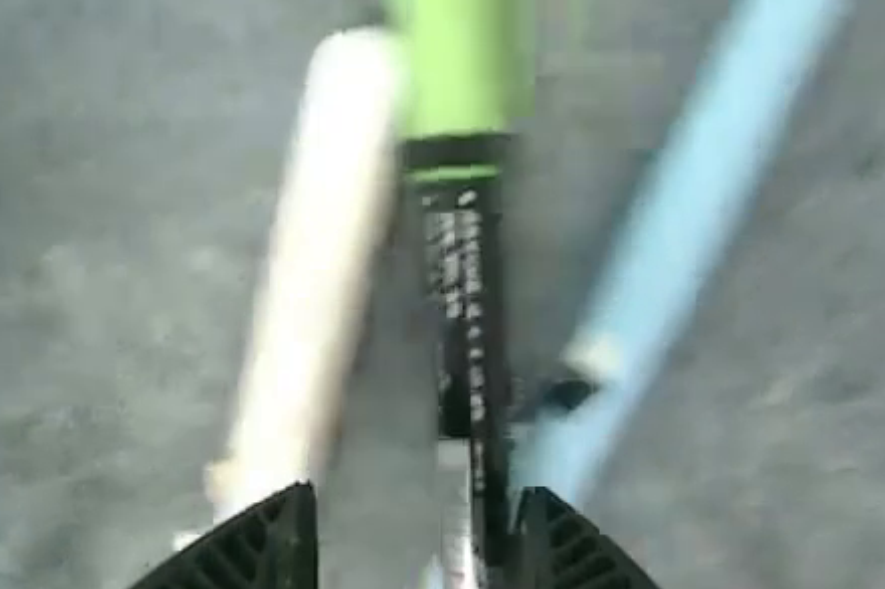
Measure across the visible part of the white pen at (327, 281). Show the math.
Real span ≈ 1.6 cm
Opposite edges: (266, 265), (369, 292)
Span in the image = √((369 - 266)² + (292 - 265)²) = 106 px
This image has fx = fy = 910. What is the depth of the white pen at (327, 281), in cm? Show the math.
Distance = focal length × real span / span in the image = 910 × 1.6 / 106 = 13.7 cm
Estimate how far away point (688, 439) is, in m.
0.143
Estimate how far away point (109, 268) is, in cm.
13.7
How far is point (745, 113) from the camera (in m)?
0.125
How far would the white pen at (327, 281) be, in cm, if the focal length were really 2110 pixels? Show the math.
Distance = focal length × real span / span in the image = 2110 × 1.6 / 106 = 31.8 cm
